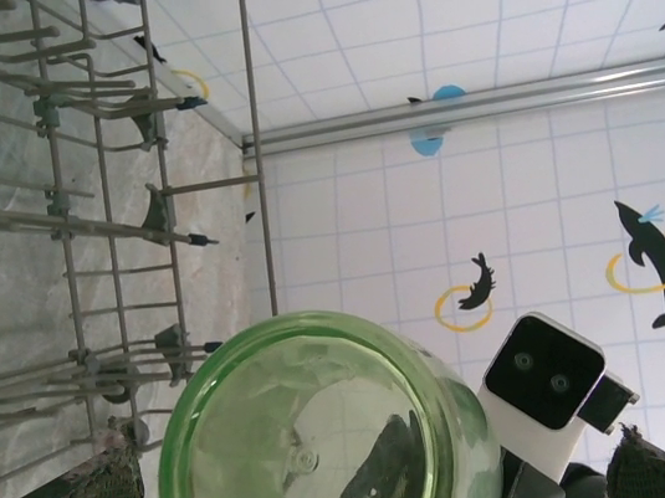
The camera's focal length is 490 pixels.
toward the dish rack at x=62, y=394, the camera-relative depth direction for the green cup at x=330, y=458: farther
To place the dish rack at x=62, y=394 at the green cup at x=330, y=458, the robot would have to move it horizontally to the right in the image.
